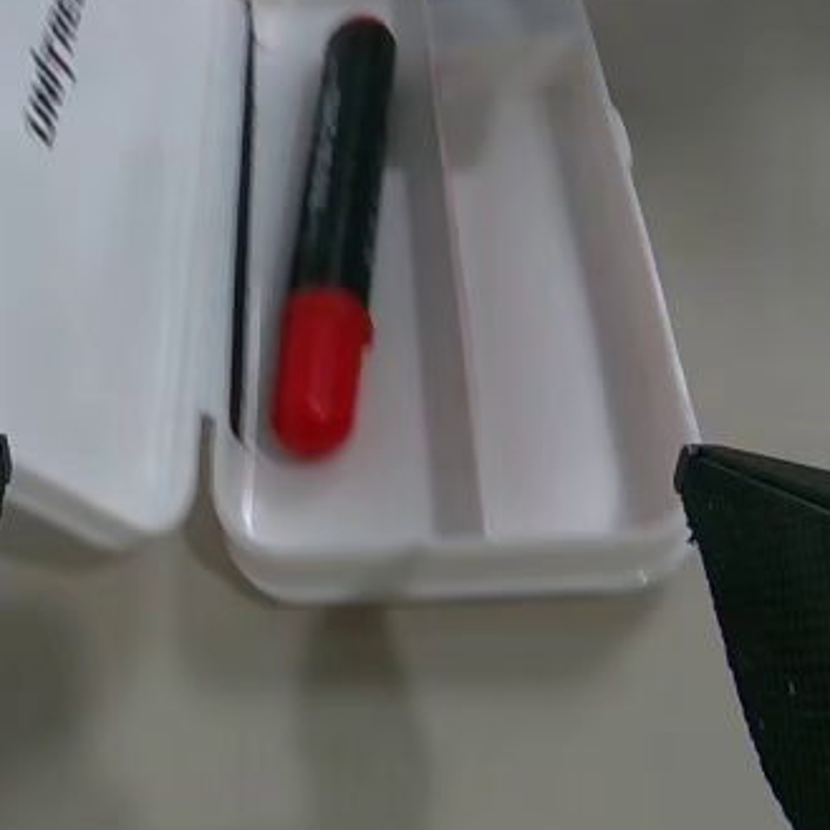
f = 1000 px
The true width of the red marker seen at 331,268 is 1.6 cm.
